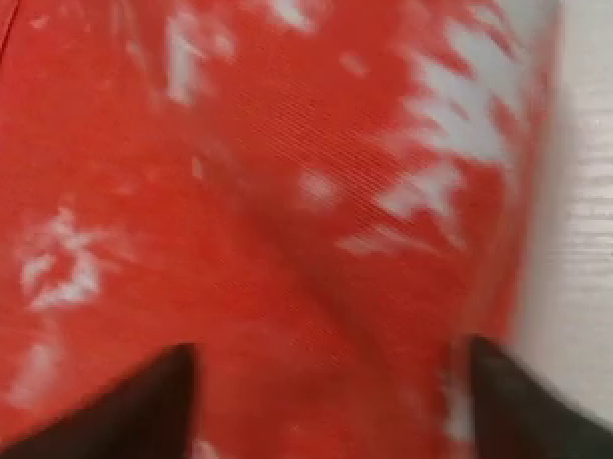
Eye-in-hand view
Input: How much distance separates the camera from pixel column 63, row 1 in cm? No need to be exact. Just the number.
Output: 26
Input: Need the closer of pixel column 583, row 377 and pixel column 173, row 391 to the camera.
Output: pixel column 173, row 391
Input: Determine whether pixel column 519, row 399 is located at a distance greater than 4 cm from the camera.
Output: Yes
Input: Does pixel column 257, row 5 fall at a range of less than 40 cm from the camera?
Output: Yes
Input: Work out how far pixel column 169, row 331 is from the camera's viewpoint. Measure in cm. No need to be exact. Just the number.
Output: 20
